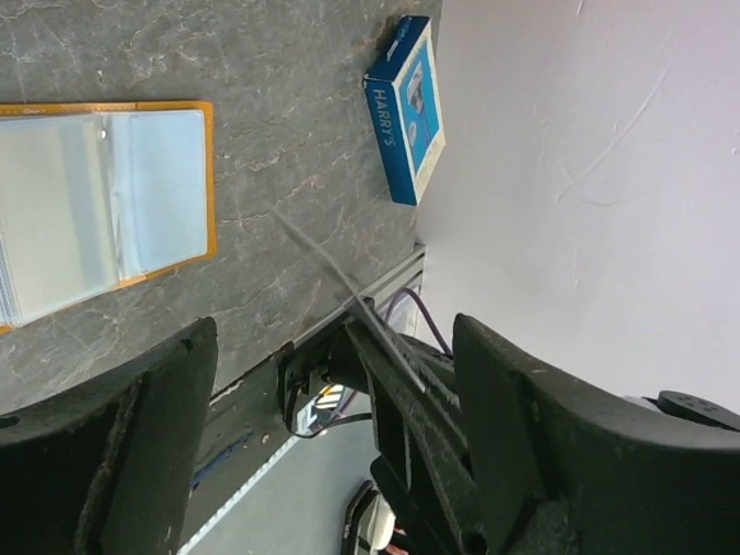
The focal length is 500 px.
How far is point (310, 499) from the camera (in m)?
0.62
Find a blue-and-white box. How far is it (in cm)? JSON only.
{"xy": [401, 82], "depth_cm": 51.1}
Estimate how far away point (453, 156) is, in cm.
73.6
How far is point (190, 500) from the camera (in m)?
0.40
